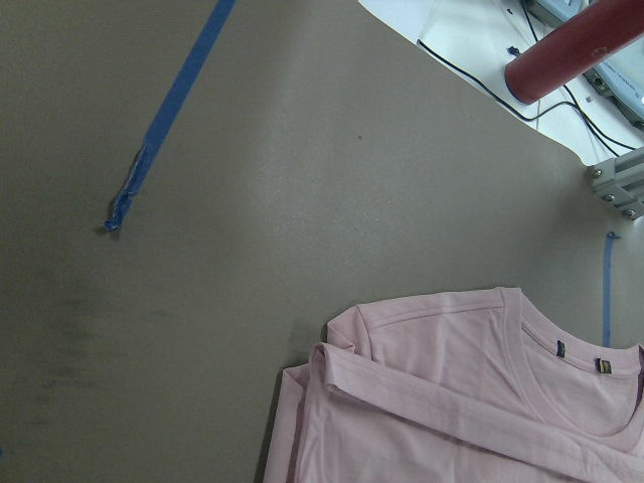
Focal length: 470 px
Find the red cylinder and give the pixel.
(x=574, y=45)
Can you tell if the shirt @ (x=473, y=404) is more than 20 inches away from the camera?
Nope.
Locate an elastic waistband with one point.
Can't see any elastic waistband.
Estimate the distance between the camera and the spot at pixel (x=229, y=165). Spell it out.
Eleven inches.
